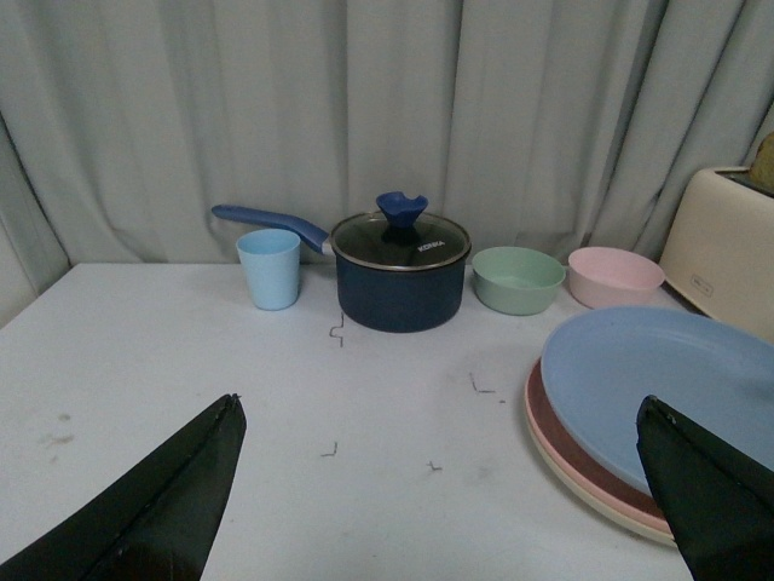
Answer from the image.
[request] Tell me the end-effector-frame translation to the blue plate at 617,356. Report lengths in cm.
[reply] 22.4 centimetres to the right, 22.4 centimetres down, 31.2 centimetres forward
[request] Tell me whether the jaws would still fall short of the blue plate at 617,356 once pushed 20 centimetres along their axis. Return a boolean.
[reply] true
